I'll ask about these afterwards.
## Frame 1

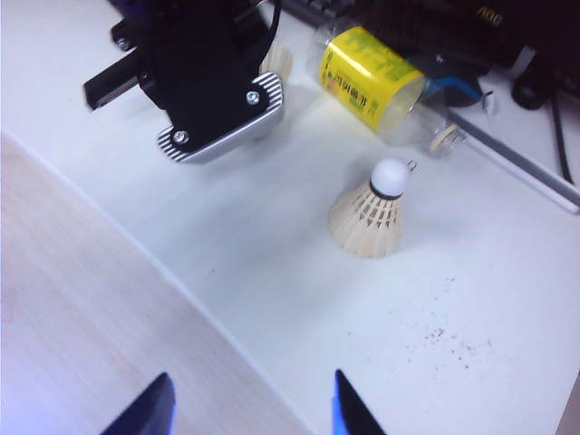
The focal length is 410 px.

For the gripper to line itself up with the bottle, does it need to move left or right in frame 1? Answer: right
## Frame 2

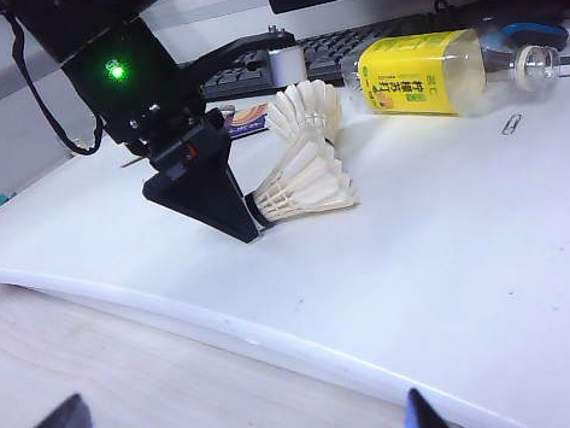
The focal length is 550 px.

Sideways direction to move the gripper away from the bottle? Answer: left
